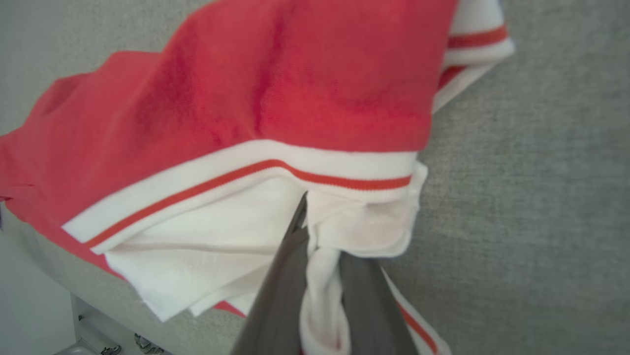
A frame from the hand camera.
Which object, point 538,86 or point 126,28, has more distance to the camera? Point 126,28 is further away.
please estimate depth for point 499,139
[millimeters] The depth is 69 mm.
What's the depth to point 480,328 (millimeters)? Roughly 78 mm.
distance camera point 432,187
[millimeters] Close to 78 mm.
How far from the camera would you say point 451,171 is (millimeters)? It's about 75 mm away.
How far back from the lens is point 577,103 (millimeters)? 61 mm.
